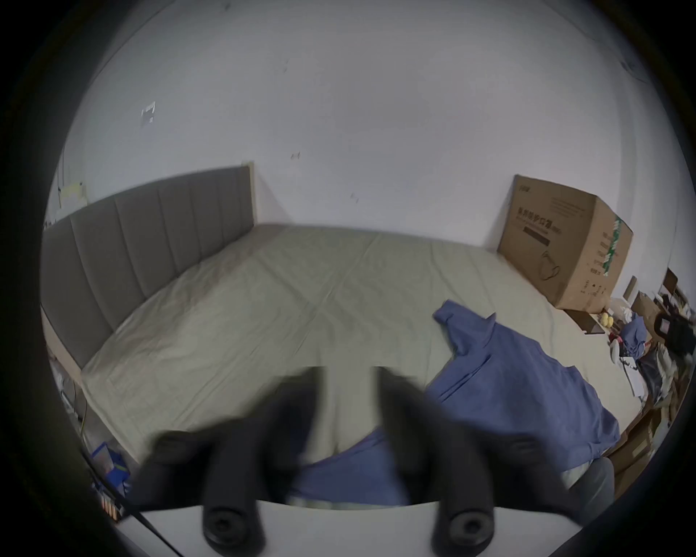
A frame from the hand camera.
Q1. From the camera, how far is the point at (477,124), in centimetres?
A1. 73.2 cm

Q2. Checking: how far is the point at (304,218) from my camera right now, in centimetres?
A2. 111.7 cm

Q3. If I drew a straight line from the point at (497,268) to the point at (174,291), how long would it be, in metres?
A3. 1.278 m

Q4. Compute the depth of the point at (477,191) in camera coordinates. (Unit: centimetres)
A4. 92.1 cm

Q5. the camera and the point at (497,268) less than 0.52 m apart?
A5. No

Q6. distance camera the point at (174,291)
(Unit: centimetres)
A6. 49.2 cm

